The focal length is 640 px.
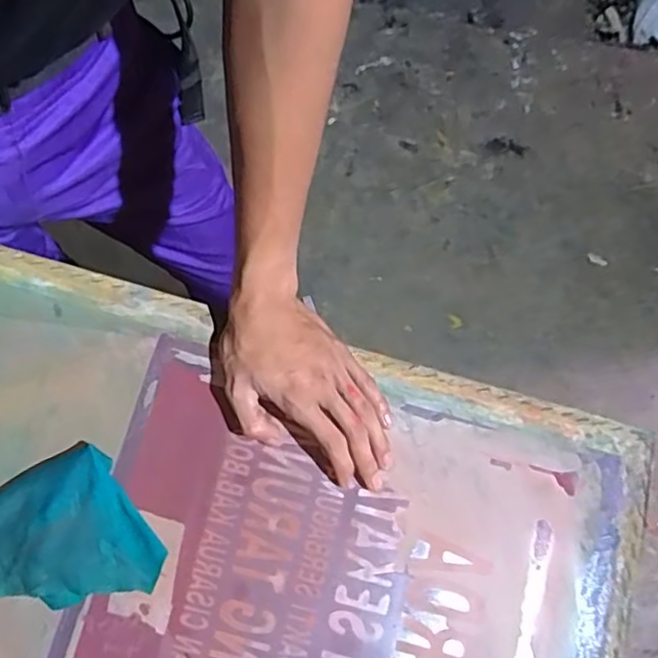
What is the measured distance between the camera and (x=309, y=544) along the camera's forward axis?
480 mm

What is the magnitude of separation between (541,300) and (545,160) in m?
0.354

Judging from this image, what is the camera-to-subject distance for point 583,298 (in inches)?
58.91

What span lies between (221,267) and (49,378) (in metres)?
0.330

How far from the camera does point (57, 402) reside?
1.551ft

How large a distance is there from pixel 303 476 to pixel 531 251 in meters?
1.167

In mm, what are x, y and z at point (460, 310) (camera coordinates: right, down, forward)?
(275, -30, 1460)

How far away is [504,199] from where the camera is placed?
1.555m

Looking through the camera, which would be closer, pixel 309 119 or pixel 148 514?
pixel 309 119

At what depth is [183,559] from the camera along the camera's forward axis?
0.457 m

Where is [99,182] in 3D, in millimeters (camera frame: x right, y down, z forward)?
(-215, -132, 572)

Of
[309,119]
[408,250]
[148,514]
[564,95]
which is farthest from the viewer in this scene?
[564,95]

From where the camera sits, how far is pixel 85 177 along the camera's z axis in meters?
0.554

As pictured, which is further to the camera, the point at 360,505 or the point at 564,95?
the point at 564,95

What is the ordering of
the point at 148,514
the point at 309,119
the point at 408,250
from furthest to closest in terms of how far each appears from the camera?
the point at 408,250, the point at 148,514, the point at 309,119

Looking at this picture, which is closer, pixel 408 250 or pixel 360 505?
pixel 360 505

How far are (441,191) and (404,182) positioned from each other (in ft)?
0.283

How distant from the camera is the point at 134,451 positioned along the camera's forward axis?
47.1 cm

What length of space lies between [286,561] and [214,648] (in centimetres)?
8.3

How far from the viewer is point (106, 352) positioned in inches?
19.30

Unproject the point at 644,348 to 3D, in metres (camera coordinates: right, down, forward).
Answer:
(0.670, 0.054, 1.485)

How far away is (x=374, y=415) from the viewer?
49.0cm

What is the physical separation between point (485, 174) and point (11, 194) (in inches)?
49.52
